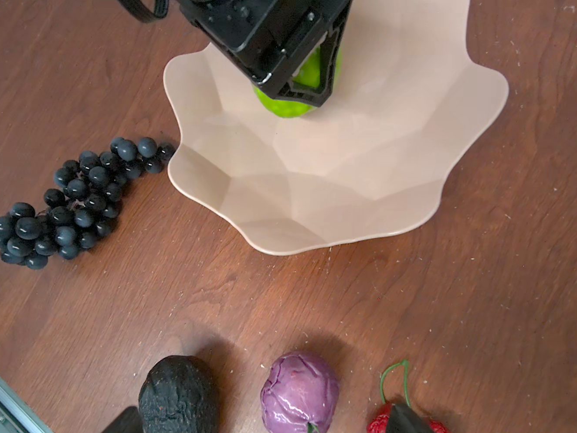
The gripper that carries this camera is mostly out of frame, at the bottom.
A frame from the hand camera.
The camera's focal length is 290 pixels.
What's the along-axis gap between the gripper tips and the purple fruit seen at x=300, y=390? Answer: It's 7.4 cm.
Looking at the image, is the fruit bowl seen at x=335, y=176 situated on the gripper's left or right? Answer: The answer is right.
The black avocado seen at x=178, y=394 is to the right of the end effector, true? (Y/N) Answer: N
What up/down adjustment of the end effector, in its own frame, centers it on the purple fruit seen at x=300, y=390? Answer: For the arm to point straight at the purple fruit seen at x=300, y=390, its up/down shift in the gripper frame is 7.6 cm down.
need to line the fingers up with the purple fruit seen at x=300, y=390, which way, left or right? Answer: That's right.
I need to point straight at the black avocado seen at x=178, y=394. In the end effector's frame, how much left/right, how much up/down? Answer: Move 6.0 cm to the left and 9.1 cm down.
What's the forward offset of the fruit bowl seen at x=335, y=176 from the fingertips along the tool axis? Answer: 20.5 cm in the pointing direction.
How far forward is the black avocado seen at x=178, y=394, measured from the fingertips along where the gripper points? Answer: Roughly 8.5 cm ahead of the tips.
